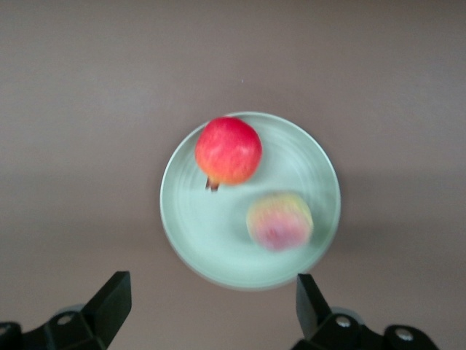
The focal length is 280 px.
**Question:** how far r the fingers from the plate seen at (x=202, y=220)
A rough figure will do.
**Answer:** 22 cm

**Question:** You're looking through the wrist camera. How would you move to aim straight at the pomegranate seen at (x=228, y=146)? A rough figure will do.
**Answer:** 1 cm right; 8 cm up

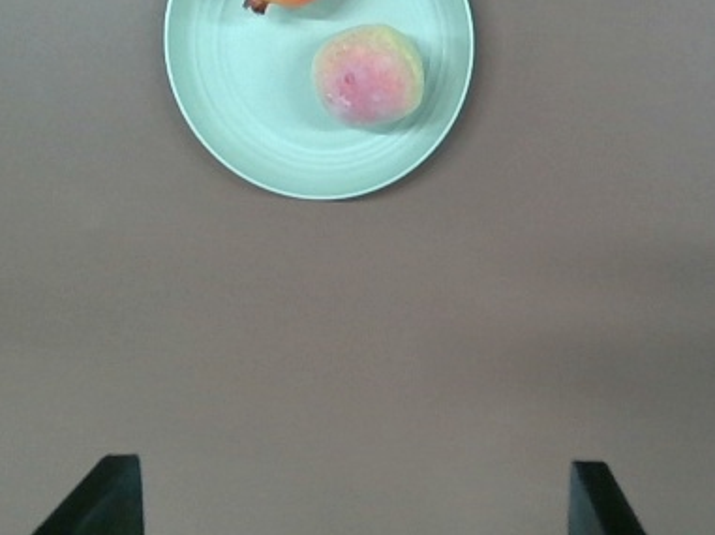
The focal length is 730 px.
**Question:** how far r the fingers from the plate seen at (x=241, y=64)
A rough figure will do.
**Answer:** 44 cm

